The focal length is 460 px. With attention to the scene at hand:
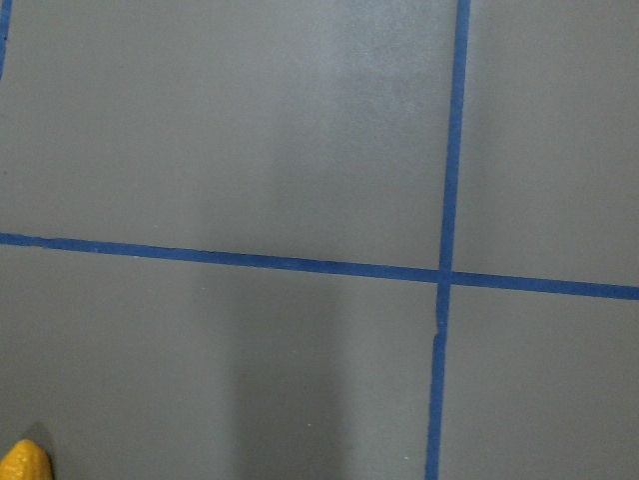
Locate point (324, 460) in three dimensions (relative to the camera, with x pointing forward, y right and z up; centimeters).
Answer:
(36.4, 0.3, -17.5)

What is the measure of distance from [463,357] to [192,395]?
219mm

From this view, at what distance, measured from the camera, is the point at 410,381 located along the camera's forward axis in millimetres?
360

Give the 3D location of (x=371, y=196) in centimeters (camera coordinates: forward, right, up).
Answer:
(37.0, 4.1, 3.4)

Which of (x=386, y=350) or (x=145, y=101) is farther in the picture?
(x=145, y=101)

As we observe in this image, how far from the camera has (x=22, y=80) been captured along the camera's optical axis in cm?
40.6

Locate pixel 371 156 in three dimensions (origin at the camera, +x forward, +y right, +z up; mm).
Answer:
(372, 41, 66)

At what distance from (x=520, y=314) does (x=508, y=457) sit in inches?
4.27

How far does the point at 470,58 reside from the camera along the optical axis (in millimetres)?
368

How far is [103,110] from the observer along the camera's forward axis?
1.302ft

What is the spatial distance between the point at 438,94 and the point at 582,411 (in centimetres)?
26.7

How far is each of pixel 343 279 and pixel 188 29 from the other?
0.819ft

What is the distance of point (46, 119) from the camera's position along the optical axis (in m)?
0.402

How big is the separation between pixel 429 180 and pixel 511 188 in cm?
6.3

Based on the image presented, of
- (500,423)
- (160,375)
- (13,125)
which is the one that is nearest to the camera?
(500,423)

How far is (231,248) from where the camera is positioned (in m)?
0.380

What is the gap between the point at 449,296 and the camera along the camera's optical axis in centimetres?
36.1

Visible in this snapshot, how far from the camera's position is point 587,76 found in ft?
1.177

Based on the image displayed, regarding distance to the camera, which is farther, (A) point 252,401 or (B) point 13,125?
(B) point 13,125

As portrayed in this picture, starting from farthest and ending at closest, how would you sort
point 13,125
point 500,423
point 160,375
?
point 13,125 > point 160,375 > point 500,423

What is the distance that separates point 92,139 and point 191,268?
0.467 ft

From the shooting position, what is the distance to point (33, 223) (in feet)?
1.307
